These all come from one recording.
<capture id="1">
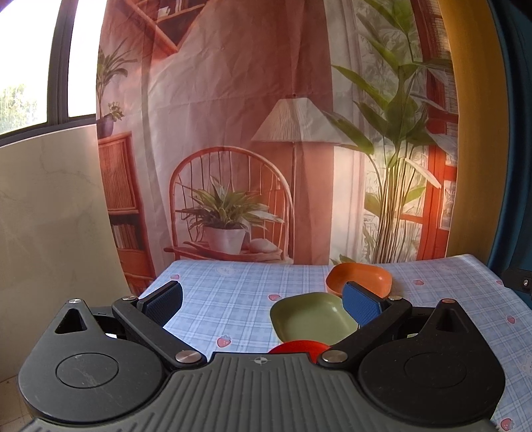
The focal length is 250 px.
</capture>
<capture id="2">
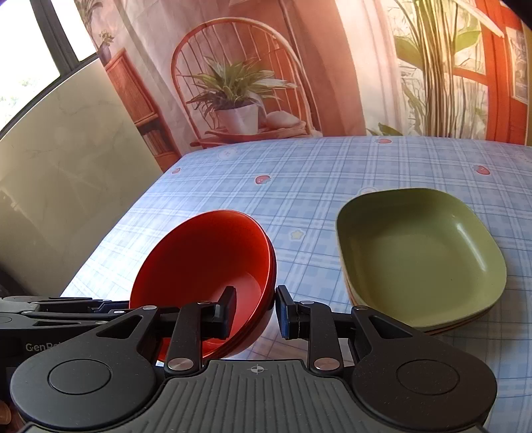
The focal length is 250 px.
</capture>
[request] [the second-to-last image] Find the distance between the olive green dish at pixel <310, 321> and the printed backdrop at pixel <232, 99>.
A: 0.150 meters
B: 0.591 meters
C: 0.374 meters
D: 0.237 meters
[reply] B
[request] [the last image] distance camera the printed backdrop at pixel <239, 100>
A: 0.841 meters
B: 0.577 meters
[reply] B
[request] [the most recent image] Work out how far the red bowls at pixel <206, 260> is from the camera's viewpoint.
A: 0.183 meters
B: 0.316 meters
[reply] A
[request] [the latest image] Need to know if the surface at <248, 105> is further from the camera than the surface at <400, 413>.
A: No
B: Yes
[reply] B
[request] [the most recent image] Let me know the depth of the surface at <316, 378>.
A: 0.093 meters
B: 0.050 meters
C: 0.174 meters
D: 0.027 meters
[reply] B
